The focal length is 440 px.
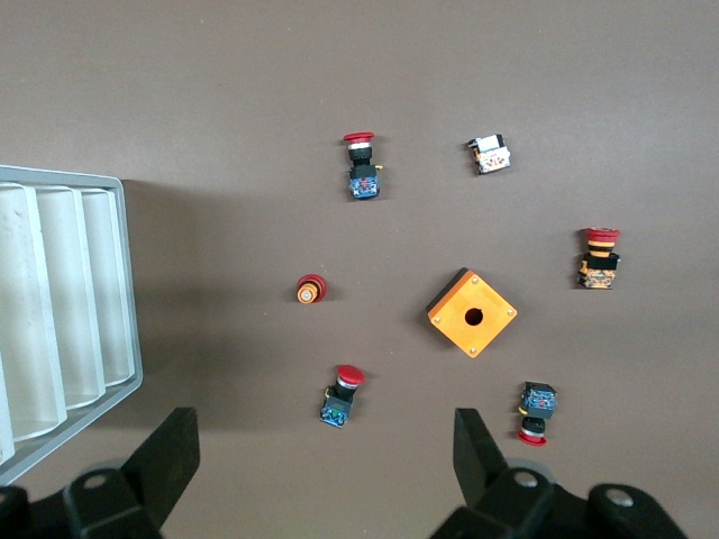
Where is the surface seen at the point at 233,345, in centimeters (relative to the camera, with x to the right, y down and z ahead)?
(-17.8, 9.7, 59.8)

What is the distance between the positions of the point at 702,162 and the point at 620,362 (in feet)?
0.89

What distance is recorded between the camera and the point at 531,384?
1.922 feet

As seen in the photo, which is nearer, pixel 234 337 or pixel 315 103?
pixel 315 103

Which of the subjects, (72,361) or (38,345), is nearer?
(38,345)

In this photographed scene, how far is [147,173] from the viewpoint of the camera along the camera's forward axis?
0.56 metres

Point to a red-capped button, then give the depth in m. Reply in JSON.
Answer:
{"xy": [339, 395], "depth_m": 0.579}

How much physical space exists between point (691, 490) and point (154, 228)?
0.82 metres

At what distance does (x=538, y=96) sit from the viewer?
0.53m

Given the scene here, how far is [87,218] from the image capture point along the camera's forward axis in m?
0.51

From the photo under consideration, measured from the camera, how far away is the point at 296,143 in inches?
21.67

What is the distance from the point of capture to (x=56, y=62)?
1.791 feet

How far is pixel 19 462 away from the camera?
0.39m

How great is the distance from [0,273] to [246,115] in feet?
1.03

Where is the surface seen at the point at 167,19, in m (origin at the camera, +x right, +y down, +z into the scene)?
(-0.240, -0.315, 0.532)

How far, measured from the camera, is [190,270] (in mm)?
583

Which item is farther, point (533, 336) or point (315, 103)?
point (533, 336)

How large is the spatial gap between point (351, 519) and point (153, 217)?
510 mm
